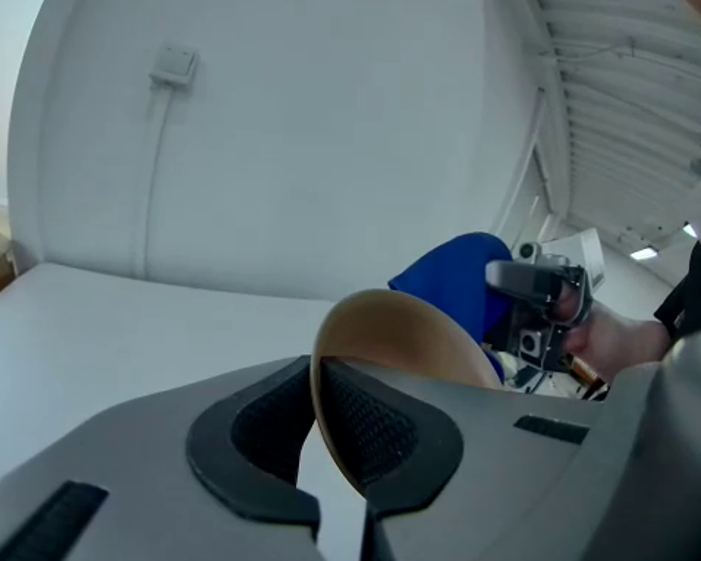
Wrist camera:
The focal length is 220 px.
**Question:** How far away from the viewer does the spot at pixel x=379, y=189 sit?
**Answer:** 71.5 cm

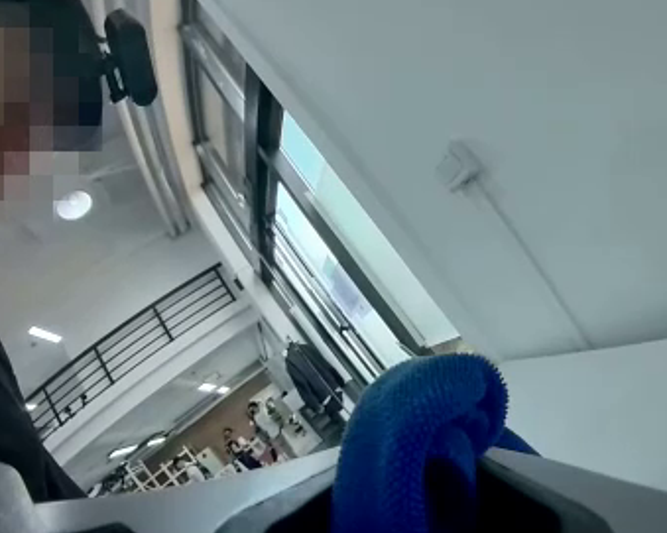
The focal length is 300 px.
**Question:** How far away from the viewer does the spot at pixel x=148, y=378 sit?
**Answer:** 421.4 cm

